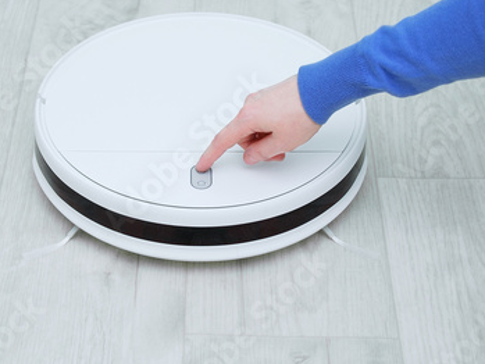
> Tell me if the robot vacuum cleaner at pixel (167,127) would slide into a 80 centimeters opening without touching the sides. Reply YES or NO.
YES
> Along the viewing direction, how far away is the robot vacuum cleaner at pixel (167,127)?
125.6 centimeters
